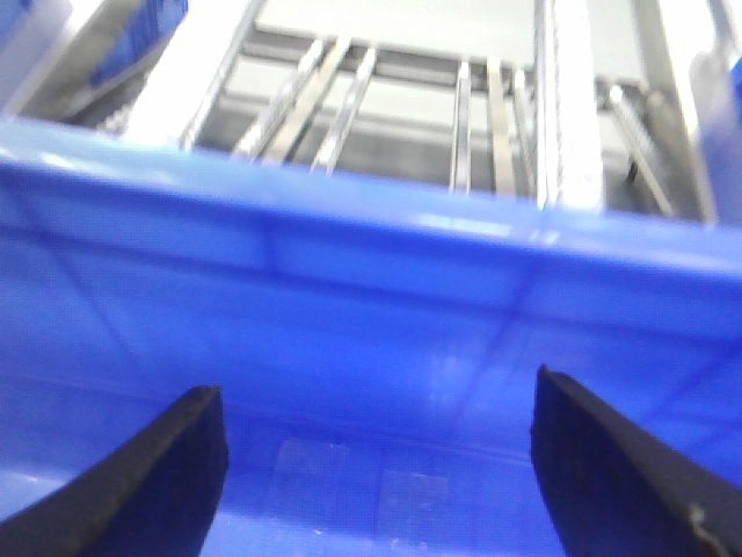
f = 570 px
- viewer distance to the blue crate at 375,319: 7.0 in
